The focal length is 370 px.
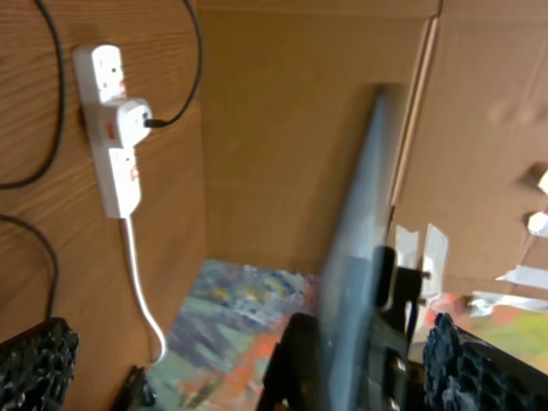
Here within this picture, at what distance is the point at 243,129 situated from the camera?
2.680 ft

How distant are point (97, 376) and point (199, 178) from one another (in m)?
0.471

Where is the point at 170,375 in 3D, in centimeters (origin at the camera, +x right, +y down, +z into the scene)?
(-35.7, 58.5, 125.8)

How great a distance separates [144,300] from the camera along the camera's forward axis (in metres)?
0.613

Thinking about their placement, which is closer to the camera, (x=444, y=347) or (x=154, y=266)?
(x=444, y=347)

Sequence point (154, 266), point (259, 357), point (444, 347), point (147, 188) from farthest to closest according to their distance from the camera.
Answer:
point (259, 357)
point (154, 266)
point (147, 188)
point (444, 347)

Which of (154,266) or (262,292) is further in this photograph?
(262,292)

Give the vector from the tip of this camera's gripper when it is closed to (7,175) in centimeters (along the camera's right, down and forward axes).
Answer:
(-22.4, -6.0, 21.2)

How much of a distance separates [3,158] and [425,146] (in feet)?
2.373

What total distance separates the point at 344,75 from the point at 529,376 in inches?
28.79

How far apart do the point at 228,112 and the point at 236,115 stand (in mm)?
19

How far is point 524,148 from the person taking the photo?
0.754m

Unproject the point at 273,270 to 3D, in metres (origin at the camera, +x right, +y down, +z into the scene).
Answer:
(-0.003, 0.172, 0.992)

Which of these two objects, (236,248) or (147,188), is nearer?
(147,188)

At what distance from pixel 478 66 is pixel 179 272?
2.310ft

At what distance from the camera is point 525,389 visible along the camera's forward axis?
0.066 m

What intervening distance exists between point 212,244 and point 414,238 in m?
0.499

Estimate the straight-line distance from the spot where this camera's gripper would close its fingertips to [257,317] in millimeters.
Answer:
1032

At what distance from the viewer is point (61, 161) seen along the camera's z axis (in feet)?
1.228

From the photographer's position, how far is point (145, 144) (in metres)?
0.562

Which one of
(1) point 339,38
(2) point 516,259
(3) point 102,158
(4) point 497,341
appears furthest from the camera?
(4) point 497,341

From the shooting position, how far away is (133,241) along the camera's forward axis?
53.3 cm

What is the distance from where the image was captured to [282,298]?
1.036 meters

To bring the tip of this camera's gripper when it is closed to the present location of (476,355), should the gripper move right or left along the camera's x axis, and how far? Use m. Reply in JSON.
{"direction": "right", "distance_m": 0.048}

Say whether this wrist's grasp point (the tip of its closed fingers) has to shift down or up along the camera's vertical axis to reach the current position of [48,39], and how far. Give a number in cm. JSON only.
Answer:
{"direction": "up", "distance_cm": 19.1}

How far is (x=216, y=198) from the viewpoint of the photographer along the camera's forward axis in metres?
0.907

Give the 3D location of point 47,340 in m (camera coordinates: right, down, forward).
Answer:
(-0.051, 0.031, 0.081)
